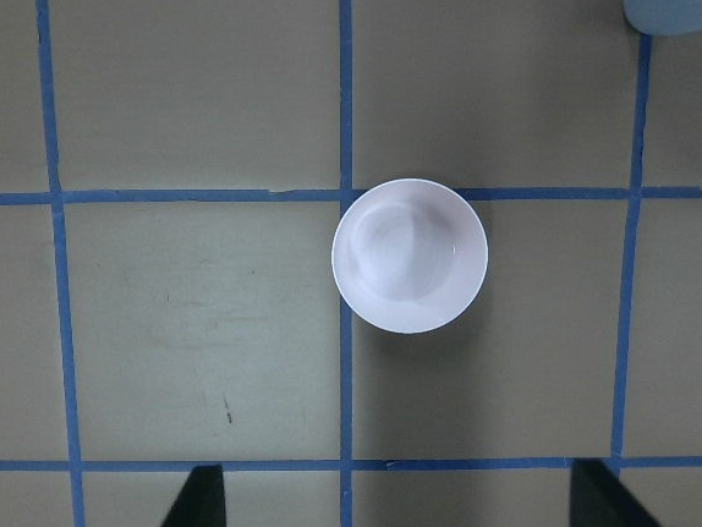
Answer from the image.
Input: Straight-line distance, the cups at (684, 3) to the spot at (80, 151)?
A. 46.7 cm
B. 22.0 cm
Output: A.
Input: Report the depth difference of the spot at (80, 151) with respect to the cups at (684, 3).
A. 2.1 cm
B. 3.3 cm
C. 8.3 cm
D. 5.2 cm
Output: C.
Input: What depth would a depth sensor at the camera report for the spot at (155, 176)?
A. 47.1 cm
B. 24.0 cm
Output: A.
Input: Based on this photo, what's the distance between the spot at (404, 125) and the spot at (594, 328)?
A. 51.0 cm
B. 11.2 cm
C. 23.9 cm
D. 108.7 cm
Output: C.
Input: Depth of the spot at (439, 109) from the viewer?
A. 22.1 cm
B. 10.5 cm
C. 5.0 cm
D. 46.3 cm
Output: D.
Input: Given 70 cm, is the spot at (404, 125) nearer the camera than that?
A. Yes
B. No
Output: A.
